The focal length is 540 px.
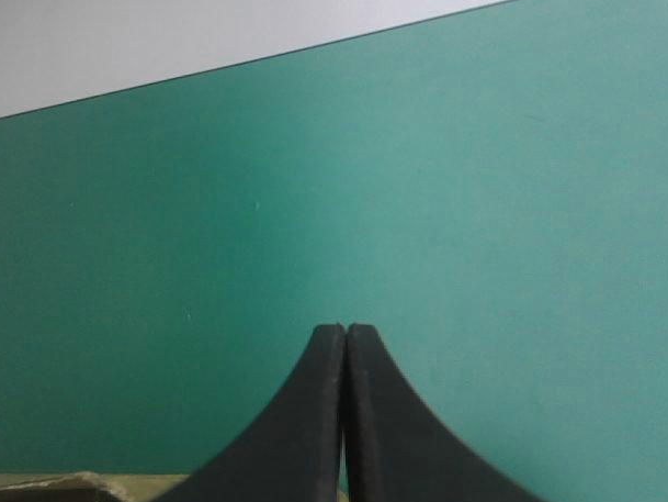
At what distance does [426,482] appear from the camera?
0.07 m

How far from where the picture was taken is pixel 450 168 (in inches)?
14.27

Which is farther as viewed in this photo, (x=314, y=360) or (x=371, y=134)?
(x=371, y=134)

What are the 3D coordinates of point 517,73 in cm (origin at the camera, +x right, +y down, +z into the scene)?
(12.9, -12.5, 37.6)

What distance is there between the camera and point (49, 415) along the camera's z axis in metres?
0.38

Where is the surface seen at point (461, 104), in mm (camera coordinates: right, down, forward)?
(90, -103, 379)

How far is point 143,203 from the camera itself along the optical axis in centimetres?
42.8

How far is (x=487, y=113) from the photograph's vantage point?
37.0 cm

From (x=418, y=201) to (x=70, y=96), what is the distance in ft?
1.15

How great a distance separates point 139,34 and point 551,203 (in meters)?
0.40

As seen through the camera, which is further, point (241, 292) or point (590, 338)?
point (241, 292)

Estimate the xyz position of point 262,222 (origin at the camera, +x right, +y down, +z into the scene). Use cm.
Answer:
(-5.1, -2.1, 38.9)

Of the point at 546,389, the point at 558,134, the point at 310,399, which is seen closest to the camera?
the point at 310,399

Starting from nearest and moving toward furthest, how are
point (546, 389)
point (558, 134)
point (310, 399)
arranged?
1. point (310, 399)
2. point (546, 389)
3. point (558, 134)

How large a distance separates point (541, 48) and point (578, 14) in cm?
3.8

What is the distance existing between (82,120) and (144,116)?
0.07m

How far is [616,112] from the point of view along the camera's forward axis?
13.48 inches

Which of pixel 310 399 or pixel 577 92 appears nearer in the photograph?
pixel 310 399

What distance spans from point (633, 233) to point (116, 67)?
446mm

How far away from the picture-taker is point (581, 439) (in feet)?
0.93

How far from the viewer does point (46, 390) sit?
388 mm

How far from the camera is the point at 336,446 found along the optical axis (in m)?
0.08

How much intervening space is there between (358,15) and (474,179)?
183mm
